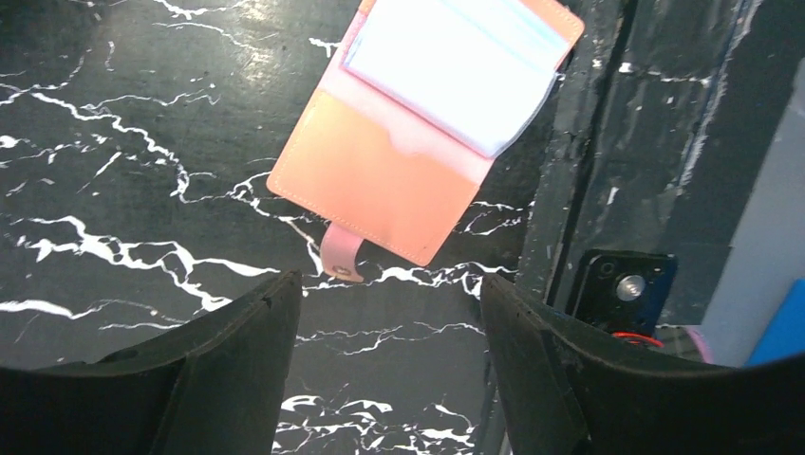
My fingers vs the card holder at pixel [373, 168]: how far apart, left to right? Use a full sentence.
The TCP must translate sideways to align with the card holder at pixel [373, 168], by 0.009 meters left.
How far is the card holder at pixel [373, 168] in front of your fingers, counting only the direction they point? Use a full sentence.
The approach-axis offset between the TCP and the card holder at pixel [373, 168] is 0.087 meters.
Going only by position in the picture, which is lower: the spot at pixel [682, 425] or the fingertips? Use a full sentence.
In the picture, the spot at pixel [682, 425] appears lower than the fingertips.
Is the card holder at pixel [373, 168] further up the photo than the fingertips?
Yes.
